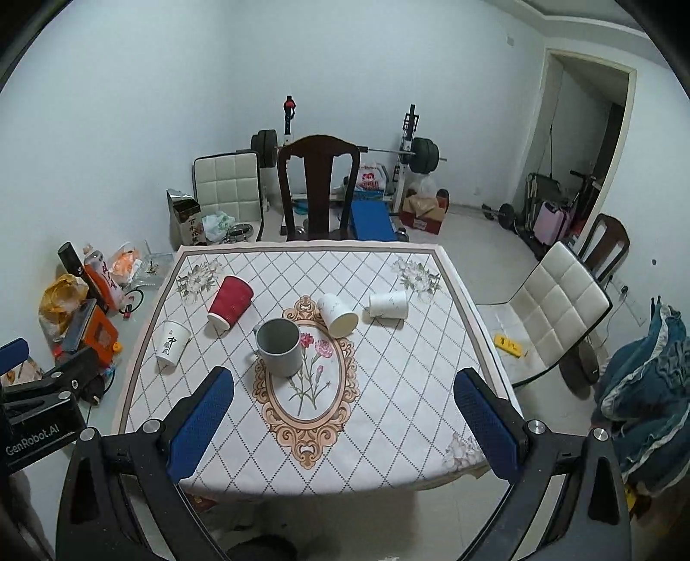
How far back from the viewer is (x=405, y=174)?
2.223 meters

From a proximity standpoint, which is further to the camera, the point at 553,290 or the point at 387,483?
the point at 553,290

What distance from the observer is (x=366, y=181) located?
2.118 metres

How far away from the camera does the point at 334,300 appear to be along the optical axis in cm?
61.2

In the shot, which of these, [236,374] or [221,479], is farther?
[236,374]

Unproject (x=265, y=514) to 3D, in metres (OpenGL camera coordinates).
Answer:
(-0.310, -0.890, -0.755)

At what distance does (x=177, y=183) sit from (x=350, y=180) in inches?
37.62

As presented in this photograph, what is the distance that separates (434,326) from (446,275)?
22.7cm

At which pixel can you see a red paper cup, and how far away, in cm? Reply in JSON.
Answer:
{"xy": [230, 301], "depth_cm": 58.2}

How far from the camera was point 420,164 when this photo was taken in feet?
6.495

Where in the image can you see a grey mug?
(280, 348)

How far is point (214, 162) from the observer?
1283 mm

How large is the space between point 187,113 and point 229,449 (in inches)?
63.04

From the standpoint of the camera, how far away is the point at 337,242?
871 mm

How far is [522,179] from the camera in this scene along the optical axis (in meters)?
2.449

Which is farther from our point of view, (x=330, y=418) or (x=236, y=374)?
(x=236, y=374)

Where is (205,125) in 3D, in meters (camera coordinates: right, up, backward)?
(-0.909, 1.101, -1.320)

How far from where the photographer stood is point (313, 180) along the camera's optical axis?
51.41 inches

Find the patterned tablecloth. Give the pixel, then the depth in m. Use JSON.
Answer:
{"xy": [388, 389], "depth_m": 0.530}

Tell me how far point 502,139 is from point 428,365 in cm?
286.2

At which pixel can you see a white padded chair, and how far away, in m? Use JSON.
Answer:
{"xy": [556, 307], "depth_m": 0.872}
